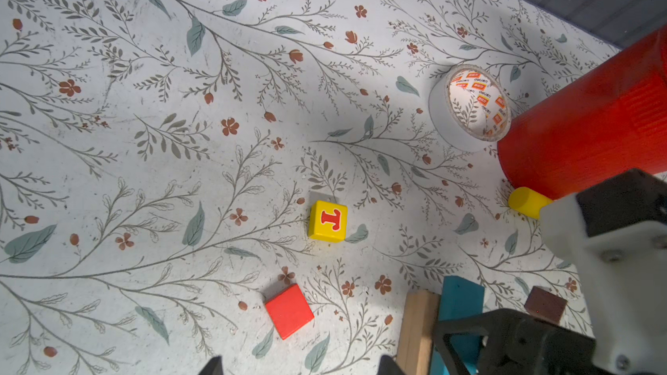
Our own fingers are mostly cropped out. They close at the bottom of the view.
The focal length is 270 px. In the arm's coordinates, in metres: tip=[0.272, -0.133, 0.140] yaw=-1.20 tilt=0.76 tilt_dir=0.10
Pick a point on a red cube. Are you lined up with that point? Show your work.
Red cube: pixel (290, 312)
Spot straight below the gripper: (258, 330)
Error right in the image: about 0.023 m
Error up in the image: about 0.013 m
Image right, in the arm's axes = (cos(yaw), sin(yaw)) = (cos(-1.20), sin(-1.20)) = (0.362, -0.932)
Image up, in the arm's axes = (-sin(yaw), cos(yaw)) = (0.932, 0.362)
Move = error right * image right + error up * image up = 0.023 * (0.362, -0.932) + 0.013 * (0.932, 0.362) = (0.020, -0.017) m
Goal = tip + move = (0.272, -0.133) + (0.020, -0.017) = (0.292, -0.150) m
Length of the move = sqrt(0.020^2 + (-0.017)^2) = 0.026 m
Lined up (within 0.02 m)? 0.026 >= 0.02, so no
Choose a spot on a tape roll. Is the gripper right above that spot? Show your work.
Tape roll: pixel (469, 111)
Spot straight below the gripper: (258, 330)
Error right in the image: about 0.249 m
Error up in the image: about 0.227 m
Image right, in the arm's axes = (cos(yaw), sin(yaw)) = (cos(-1.20), sin(-1.20)) = (0.362, -0.932)
Image up, in the arm's axes = (-sin(yaw), cos(yaw)) = (0.932, 0.362)
Move = error right * image right + error up * image up = 0.249 * (0.362, -0.932) + 0.227 * (0.932, 0.362) = (0.302, -0.150) m
Goal = tip + move = (0.272, -0.133) + (0.302, -0.150) = (0.574, -0.283) m
Length of the move = sqrt(0.302^2 + (-0.150)^2) = 0.337 m
Lined up (within 0.02 m)? 0.337 >= 0.02, so no
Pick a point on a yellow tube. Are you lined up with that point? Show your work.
Yellow tube: pixel (527, 202)
Spot straight below the gripper: (258, 330)
Error right in the image: about 0.284 m
Error up in the image: about 0.114 m
Image right, in the arm's axes = (cos(yaw), sin(yaw)) = (cos(-1.20), sin(-1.20)) = (0.362, -0.932)
Image up, in the arm's axes = (-sin(yaw), cos(yaw)) = (0.932, 0.362)
Move = error right * image right + error up * image up = 0.284 * (0.362, -0.932) + 0.114 * (0.932, 0.362) = (0.209, -0.223) m
Goal = tip + move = (0.272, -0.133) + (0.209, -0.223) = (0.481, -0.356) m
Length of the move = sqrt(0.209^2 + (-0.223)^2) = 0.306 m
Lined up (within 0.02 m)? 0.306 >= 0.02, so no
